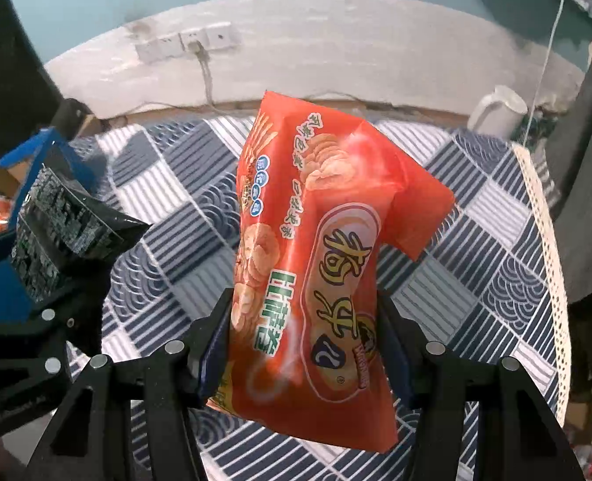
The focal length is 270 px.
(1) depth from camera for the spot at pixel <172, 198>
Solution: about 284 mm
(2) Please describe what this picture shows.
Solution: A black gripper holds an orange-red snack package above a table covered with a blue and white patterned cloth, with a white mug and a wall behind it.
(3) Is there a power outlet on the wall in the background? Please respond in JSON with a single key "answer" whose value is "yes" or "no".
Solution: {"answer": "yes"}
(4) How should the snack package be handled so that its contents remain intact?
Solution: Grip it gently, without squeezing.
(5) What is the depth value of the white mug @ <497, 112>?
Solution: about 536 mm
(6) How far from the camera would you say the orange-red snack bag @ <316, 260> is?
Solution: about 89 mm
